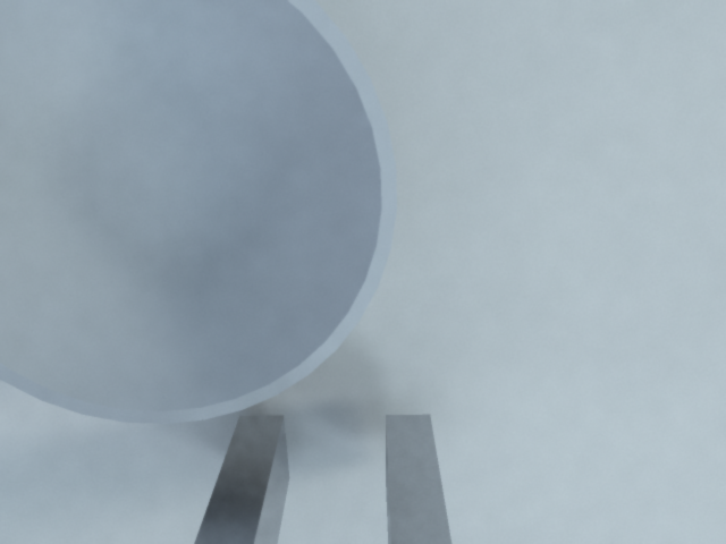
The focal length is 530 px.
So which is further, point (x=478, y=457) or point (x=455, y=183)?
A: point (x=455, y=183) B: point (x=478, y=457)
B
What's the range from the camera to point (x=472, y=178)?
A: 13.0 centimetres B: 7.8 centimetres C: 21.6 centimetres D: 35.8 centimetres
A
Which object, point (x=503, y=379) or point (x=216, y=511), has more distance to the camera?
A: point (x=503, y=379) B: point (x=216, y=511)
A
Point (x=499, y=304) is how far from the camera?
A: 8.7 centimetres B: 3.3 centimetres C: 5.3 centimetres D: 14.1 centimetres
D
Please estimate how far point (x=499, y=304) lies from point (x=455, y=183).
A: 7.7 centimetres B: 1.6 centimetres C: 3.6 centimetres
C
Based on this photo, what's the distance between point (x=524, y=439) and point (x=478, y=457)?
A: 1.5 centimetres B: 14.7 centimetres C: 6.8 centimetres D: 3.2 centimetres
A
So how far away from us is point (x=524, y=439) in this picture?
A: 26.1 centimetres B: 15.6 centimetres C: 73.1 centimetres D: 43.6 centimetres
B
